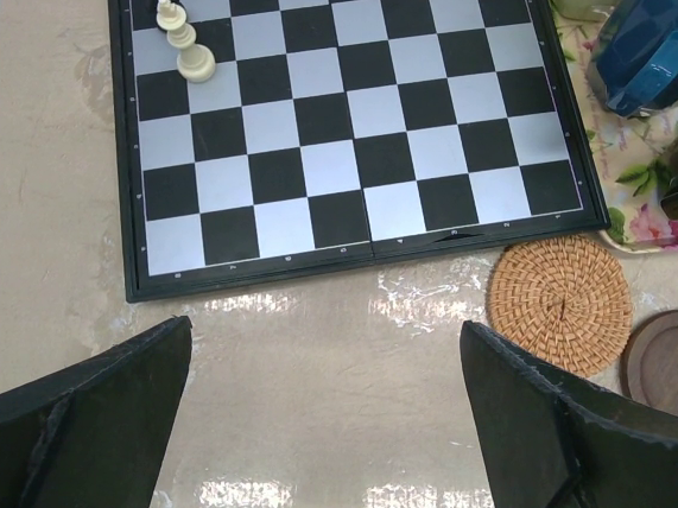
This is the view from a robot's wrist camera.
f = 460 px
Guess how far point (12, 297) is from the lens.
Options: 0.31 m | 0.63 m
0.31 m
Which is the closer of the two, point (234, 228) or point (160, 340)?
Options: point (234, 228) | point (160, 340)
point (160, 340)
Would you say point (87, 419) sits under 0.19 m away from the camera?
Options: No | Yes
Yes
What distance separates point (43, 14) from the camera?
Options: 0.36 m | 0.58 m
0.36 m
Point (410, 437) is how far from the camera?
Options: 0.29 m | 0.64 m | 1.41 m
0.29 m
Point (87, 419) and point (246, 137): distance?
Options: 0.72 m | 0.25 m | 0.42 m
0.25 m
What is the distance between the camera and point (246, 137)?
Options: 0.48 m | 0.31 m
0.31 m
